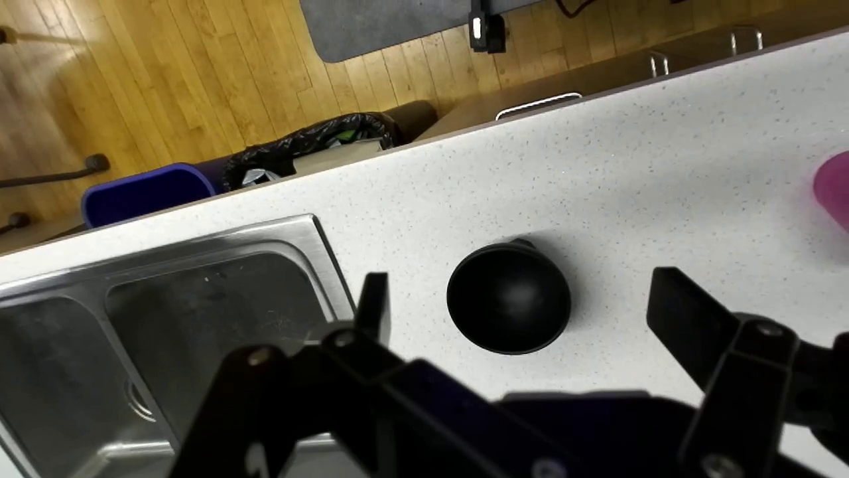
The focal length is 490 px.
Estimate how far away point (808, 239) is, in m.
0.456
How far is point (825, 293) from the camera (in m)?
0.467
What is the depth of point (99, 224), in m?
1.176
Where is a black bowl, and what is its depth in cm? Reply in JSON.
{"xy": [507, 299], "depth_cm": 53.3}
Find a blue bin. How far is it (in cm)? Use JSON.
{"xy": [148, 193], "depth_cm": 113.4}
